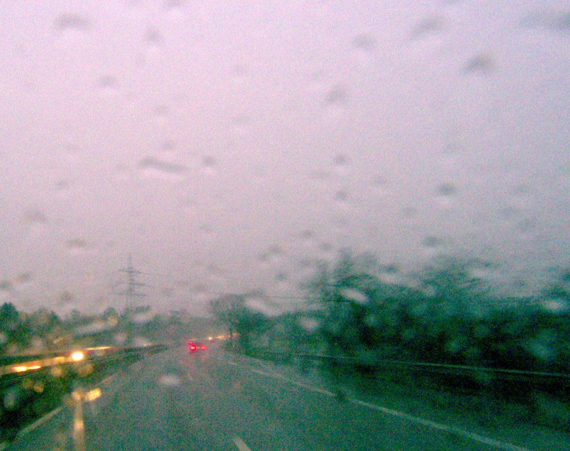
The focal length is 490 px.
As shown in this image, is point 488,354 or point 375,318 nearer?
point 488,354

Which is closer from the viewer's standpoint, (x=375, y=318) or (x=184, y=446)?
(x=184, y=446)

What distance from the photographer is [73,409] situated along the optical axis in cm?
1017

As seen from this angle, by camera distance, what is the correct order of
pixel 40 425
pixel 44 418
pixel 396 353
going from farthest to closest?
1. pixel 396 353
2. pixel 44 418
3. pixel 40 425

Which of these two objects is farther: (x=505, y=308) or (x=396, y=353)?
(x=396, y=353)

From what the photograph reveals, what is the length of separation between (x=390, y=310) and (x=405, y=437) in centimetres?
2488

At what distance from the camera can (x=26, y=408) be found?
31.6ft

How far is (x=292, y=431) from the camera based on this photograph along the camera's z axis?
8168mm

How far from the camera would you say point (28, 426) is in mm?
7599

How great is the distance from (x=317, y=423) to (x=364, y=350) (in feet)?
79.9

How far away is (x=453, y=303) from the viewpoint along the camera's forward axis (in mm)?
29789

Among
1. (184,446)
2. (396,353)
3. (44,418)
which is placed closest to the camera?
(184,446)

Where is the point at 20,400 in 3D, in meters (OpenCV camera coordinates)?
(-6.74, 4.24, 11.03)

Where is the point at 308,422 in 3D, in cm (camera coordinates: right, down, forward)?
(45, 353, 904)

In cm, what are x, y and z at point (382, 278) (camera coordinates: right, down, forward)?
(553, 322, 3211)

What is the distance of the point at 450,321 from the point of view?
29880mm

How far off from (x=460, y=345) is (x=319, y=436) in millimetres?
22631

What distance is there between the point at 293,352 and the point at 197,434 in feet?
104

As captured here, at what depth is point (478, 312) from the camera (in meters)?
28.3

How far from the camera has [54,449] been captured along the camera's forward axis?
19.4ft

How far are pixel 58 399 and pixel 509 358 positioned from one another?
56.1ft

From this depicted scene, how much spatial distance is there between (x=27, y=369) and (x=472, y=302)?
76.2 ft

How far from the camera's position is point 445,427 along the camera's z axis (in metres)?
9.20
